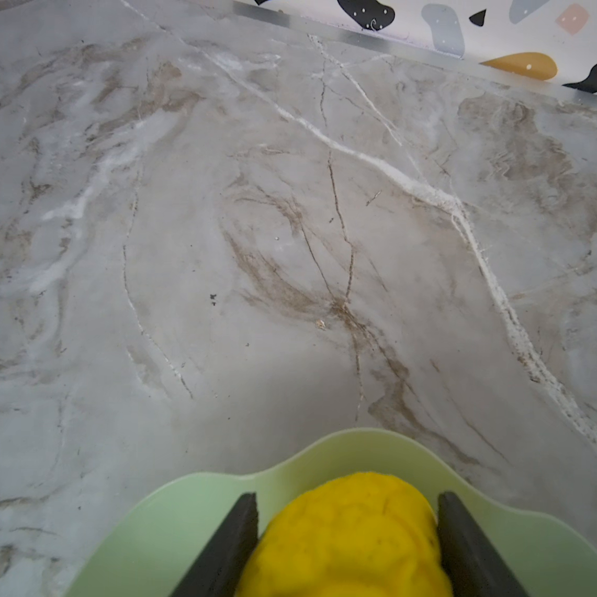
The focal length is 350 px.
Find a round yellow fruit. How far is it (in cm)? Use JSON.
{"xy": [343, 563], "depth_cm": 7.3}
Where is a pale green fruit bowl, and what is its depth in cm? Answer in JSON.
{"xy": [134, 570], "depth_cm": 11.2}
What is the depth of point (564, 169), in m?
0.24
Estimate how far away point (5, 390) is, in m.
0.18
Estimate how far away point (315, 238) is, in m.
0.22
